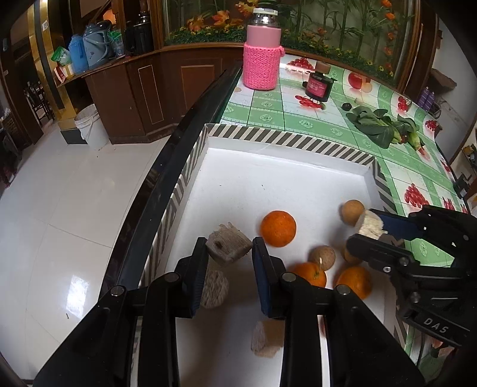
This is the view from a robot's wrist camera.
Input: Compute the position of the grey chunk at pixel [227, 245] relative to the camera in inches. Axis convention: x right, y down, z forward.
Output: [0.0, 1.2, 4.3]
